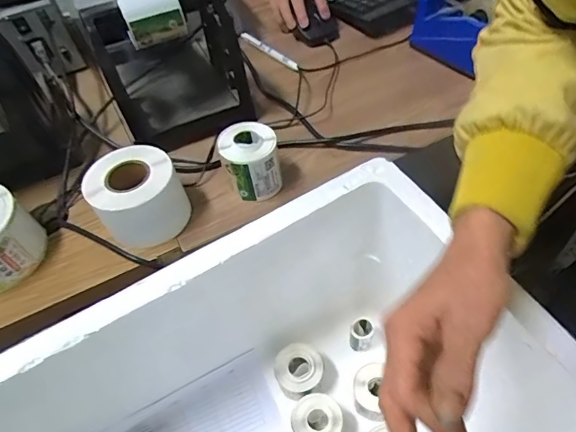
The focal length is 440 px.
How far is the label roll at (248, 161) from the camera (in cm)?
47.2
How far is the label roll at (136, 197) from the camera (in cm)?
45.0
